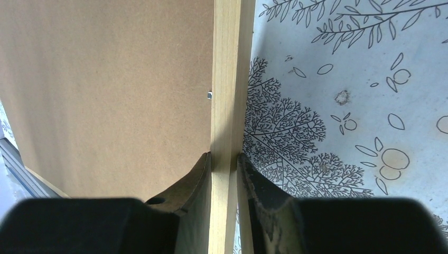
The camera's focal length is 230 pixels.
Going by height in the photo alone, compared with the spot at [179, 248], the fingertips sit higher.
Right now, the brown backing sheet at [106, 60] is 5 in from the gripper tips.
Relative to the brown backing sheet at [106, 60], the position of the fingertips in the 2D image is lower.
